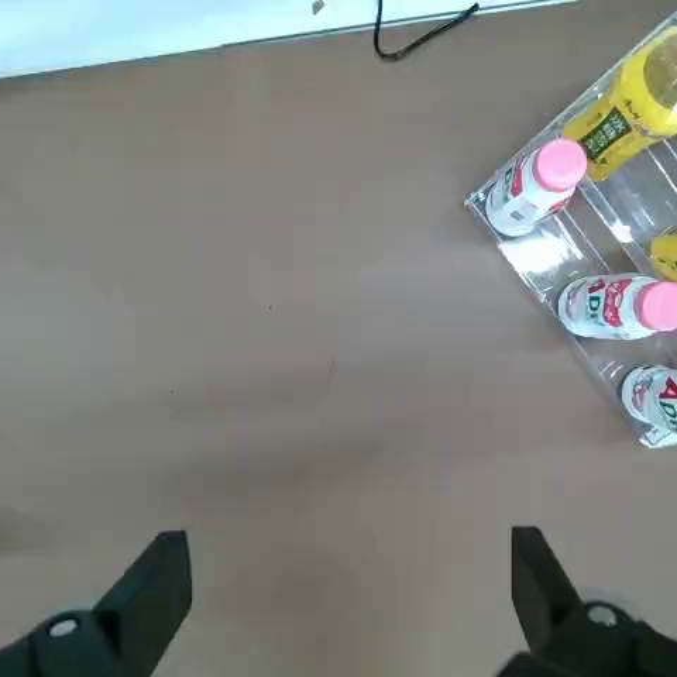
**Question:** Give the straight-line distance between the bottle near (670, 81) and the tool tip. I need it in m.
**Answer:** I estimate 0.346 m.

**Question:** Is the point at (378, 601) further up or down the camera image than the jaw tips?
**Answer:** The point at (378, 601) is further down in the camera image.

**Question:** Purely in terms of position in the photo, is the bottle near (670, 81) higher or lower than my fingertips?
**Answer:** In the photo, the bottle near (670, 81) appears higher than the fingertips.

